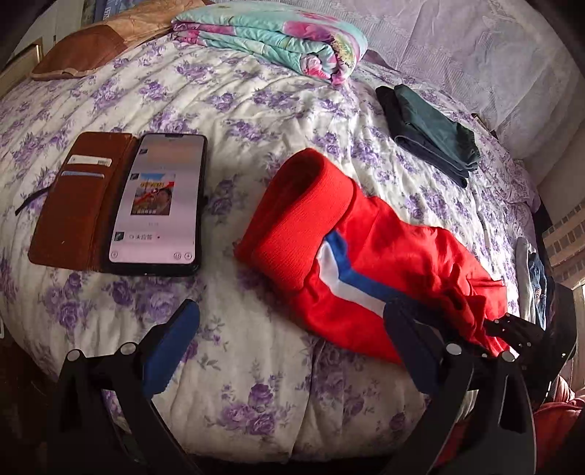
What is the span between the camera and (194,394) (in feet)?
0.348

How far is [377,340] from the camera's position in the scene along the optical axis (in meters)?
0.158

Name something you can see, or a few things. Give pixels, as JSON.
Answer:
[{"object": "rolled flowered blanket", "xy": [278, 33]}, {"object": "open brown case", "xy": [73, 213]}, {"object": "grey garment", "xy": [524, 273]}]

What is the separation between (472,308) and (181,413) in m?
0.269

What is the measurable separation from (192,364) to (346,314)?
0.115 meters

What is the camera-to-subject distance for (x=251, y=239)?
0.473 ft

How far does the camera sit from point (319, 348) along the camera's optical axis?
0.502 feet

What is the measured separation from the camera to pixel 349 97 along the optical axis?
0.368 meters

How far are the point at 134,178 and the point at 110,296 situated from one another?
100mm

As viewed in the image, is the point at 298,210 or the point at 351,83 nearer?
the point at 298,210

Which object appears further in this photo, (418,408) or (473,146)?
(473,146)

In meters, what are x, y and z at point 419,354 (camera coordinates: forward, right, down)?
(0.068, 0.050, 0.045)

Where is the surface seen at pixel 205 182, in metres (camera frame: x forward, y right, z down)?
(0.186, -0.076, -0.051)

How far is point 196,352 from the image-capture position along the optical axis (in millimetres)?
119

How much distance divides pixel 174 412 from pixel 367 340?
14.9 cm

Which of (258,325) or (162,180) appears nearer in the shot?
(258,325)

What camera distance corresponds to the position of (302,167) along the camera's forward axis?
0.502 ft

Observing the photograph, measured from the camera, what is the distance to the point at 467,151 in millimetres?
374
